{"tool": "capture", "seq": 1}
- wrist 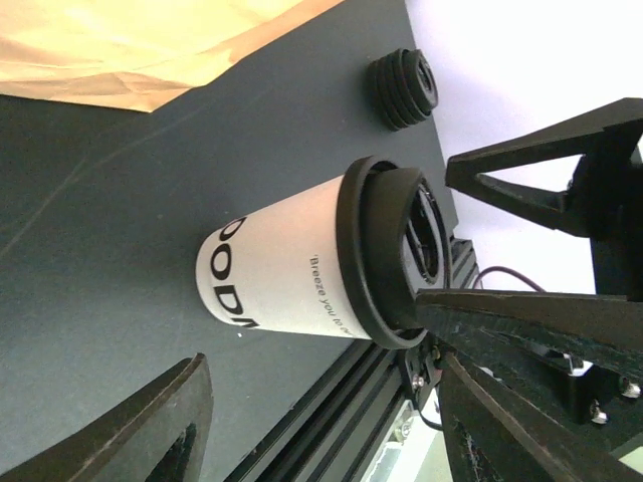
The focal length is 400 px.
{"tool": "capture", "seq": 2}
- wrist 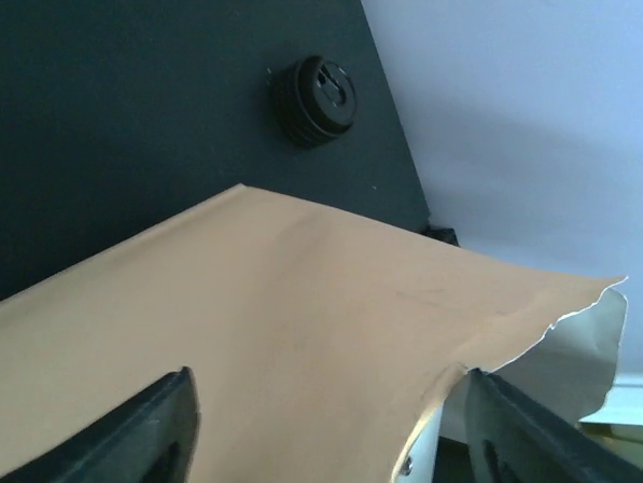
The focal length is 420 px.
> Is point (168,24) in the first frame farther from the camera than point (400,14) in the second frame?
No
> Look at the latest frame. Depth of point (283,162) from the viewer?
Approximately 17.6 inches
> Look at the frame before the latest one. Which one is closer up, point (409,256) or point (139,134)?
Point (409,256)
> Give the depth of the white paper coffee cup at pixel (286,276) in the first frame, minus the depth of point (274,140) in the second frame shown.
-10.5 inches
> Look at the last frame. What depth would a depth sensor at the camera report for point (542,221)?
Approximately 23.5 inches
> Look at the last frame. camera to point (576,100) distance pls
Approximately 20.0 inches
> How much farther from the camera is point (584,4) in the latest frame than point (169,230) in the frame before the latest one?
10.1 inches
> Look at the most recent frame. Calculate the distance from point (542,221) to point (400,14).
Approximately 13.8 inches
